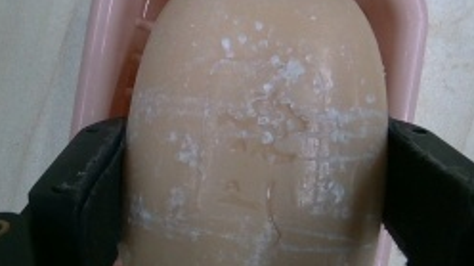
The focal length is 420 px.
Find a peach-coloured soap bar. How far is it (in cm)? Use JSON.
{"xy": [260, 115], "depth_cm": 7.6}
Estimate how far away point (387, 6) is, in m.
0.108
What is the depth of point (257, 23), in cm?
7.8
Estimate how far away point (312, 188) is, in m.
0.076
